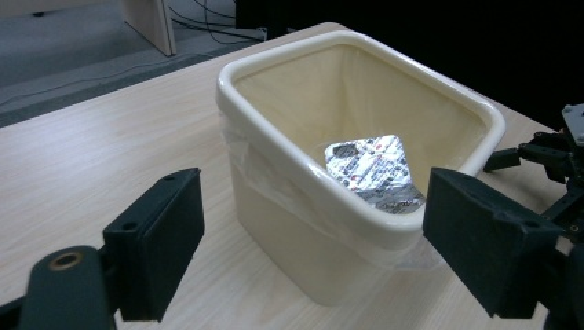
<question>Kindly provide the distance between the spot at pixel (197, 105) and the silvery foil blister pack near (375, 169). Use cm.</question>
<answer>28.3</answer>
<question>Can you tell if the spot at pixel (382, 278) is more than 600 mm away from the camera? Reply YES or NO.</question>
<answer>NO.</answer>
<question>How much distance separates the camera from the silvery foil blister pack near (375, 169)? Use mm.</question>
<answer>215</answer>
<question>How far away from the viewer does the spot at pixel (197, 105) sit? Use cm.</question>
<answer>40.9</answer>
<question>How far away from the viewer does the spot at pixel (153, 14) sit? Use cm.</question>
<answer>156.0</answer>
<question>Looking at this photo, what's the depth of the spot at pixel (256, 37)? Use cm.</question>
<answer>186.4</answer>
